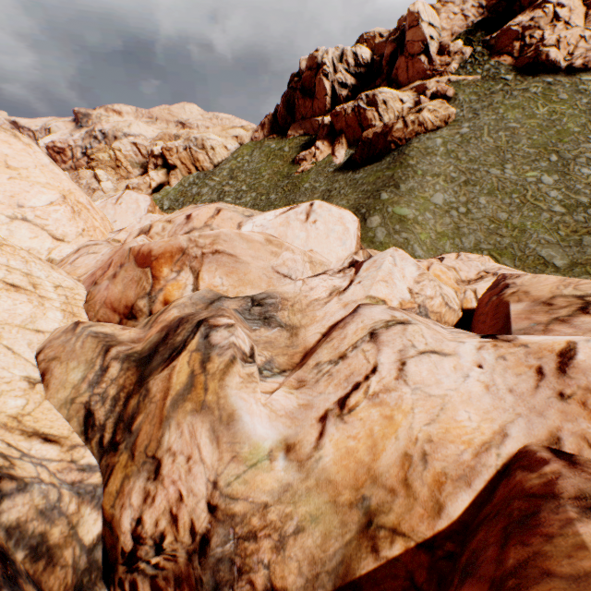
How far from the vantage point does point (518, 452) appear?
4.69 meters

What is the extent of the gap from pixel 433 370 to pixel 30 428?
28.2 feet

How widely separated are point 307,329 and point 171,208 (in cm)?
4691

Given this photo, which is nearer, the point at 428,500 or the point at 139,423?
the point at 428,500

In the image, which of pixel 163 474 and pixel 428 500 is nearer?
pixel 428 500

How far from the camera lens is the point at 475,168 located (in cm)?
2792

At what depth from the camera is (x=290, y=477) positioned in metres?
5.33

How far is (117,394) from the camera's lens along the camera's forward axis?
22.6ft

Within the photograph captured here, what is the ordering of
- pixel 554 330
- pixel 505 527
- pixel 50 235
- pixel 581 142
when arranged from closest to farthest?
pixel 505 527 < pixel 554 330 < pixel 50 235 < pixel 581 142

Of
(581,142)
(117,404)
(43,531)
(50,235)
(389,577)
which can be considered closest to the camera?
(389,577)

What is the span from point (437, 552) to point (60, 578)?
19.3ft

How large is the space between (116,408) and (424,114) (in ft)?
125

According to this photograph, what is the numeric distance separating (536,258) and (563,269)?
1708 millimetres

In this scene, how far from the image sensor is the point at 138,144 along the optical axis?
56969 mm

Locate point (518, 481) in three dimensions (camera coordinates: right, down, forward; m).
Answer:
(3.11, 2.60, 4.12)

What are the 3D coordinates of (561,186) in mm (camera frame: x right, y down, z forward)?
(22088, -9073, 24500)

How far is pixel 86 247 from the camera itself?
15.1m

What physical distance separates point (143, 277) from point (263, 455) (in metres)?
6.83

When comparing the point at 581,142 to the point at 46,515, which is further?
the point at 581,142

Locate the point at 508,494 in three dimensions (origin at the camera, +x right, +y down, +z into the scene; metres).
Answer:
(2.91, 2.72, 4.04)

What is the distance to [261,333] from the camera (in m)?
8.51

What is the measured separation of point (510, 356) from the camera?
5.91 meters

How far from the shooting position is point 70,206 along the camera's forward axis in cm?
1708
